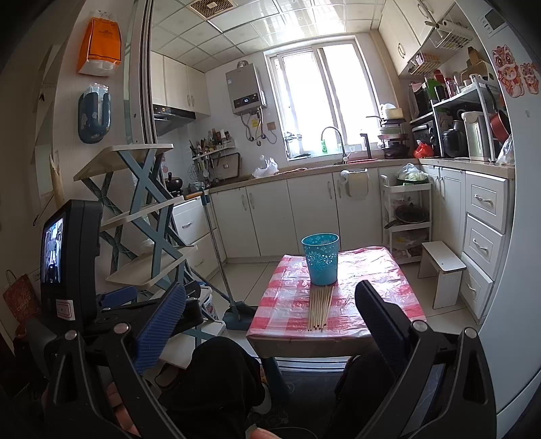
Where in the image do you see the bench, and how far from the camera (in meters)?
(304,346), 0.482 meters

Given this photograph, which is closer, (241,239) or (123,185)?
(123,185)

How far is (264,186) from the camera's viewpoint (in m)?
1.74

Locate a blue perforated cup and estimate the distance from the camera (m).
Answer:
[320, 258], 0.675 m

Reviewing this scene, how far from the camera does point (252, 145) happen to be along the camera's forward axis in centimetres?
217.7

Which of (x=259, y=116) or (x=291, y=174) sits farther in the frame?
(x=259, y=116)

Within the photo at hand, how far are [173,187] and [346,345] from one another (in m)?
1.80

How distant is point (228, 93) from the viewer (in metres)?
2.03

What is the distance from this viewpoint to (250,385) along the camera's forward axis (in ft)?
1.16

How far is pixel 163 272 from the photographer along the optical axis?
48.2cm

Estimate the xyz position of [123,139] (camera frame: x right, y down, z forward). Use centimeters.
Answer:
(-58.2, -34.1, 61.5)

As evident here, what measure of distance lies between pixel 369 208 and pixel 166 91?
6.805 feet

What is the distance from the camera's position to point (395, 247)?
1.36 m

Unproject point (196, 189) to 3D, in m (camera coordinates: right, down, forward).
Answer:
(-0.730, -0.366, 1.947)

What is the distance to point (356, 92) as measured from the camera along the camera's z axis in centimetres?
174.4

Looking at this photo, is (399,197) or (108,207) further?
(399,197)

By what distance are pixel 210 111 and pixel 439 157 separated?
2392 mm

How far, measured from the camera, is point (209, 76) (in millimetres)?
2011

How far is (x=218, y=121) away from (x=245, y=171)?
0.70m
